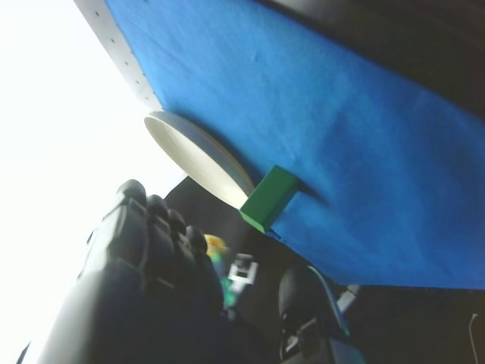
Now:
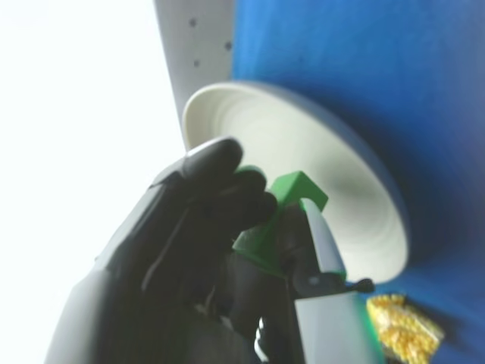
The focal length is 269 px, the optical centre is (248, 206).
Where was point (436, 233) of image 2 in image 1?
[256, 171]
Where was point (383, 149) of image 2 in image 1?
[216, 132]
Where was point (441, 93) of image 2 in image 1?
[211, 111]
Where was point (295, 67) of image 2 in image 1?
[173, 97]
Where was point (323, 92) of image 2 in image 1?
[186, 108]
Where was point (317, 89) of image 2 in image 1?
[184, 106]
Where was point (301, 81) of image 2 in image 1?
[178, 103]
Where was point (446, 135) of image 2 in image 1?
[224, 126]
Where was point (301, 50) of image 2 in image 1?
[171, 91]
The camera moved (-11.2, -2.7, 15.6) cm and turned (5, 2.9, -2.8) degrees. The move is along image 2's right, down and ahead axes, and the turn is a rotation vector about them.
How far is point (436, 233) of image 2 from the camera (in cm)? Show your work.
In image 1: (256, 171)
Lens distortion: too large to triangulate
Estimated depth ~ 14.4 cm
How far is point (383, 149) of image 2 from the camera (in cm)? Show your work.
In image 1: (216, 132)
Lens distortion: too large to triangulate
Estimated depth ~ 12.8 cm
